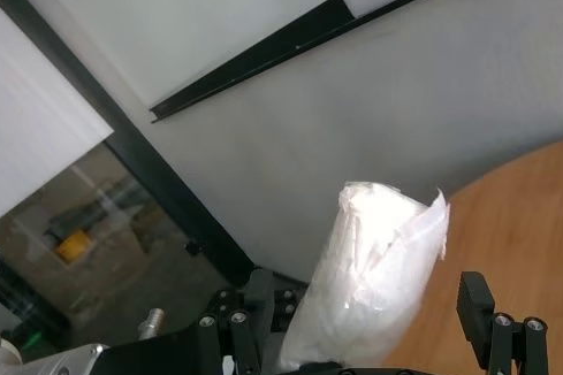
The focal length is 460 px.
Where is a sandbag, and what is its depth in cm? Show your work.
Location: (365, 270)
Edge pixels: (317, 267), (419, 306)
Apparent span = √((419 - 317)² + (306 - 267)²) = 109 px
Actual span ≈ 4.6 cm
Depth = focal length × actual span / apparent span = 460 × 4.6 / 109 = 19.4 cm
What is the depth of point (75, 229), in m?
3.538
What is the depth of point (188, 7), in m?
1.029
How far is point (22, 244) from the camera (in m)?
3.405
